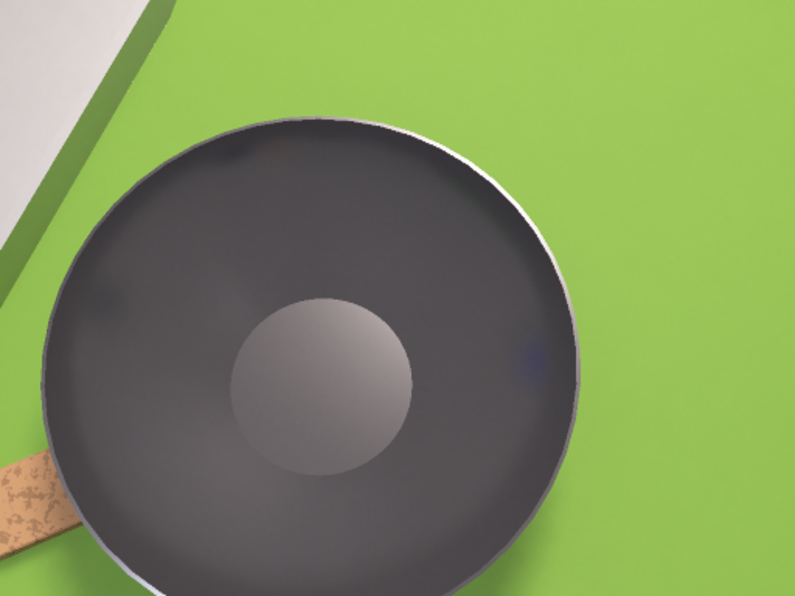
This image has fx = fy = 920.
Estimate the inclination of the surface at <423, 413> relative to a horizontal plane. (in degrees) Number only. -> 29
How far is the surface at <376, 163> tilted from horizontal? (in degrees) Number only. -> 46
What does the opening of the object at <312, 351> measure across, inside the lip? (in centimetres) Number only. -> 21
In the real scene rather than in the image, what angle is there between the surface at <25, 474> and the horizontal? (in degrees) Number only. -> 0
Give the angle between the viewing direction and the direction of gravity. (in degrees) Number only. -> 19
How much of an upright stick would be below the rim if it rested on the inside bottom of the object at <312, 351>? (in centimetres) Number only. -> 5
